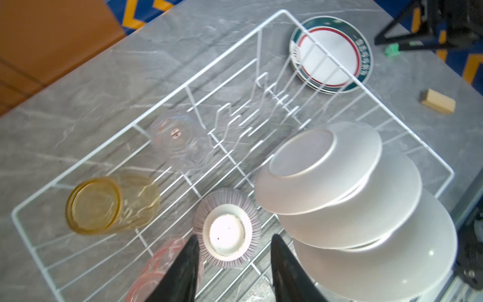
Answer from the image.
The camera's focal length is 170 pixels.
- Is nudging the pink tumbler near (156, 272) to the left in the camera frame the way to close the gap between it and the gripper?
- no
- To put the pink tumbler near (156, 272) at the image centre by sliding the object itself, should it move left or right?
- right
